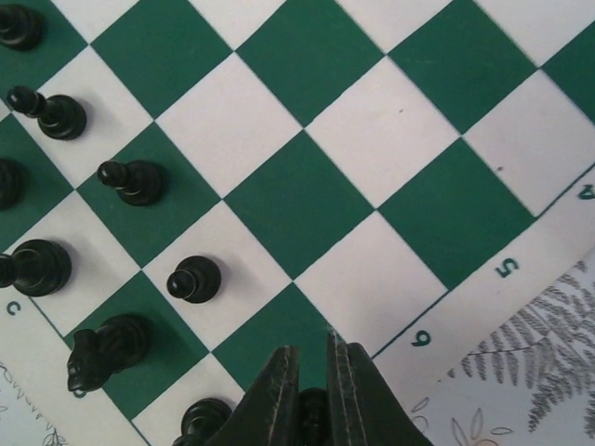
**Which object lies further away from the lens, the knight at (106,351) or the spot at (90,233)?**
spot at (90,233)

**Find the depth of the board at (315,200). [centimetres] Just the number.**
13.6

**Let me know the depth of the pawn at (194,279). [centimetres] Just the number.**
12.0

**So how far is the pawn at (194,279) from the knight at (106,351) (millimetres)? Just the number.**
34

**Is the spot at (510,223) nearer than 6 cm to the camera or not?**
no

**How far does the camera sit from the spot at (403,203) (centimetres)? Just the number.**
13.4

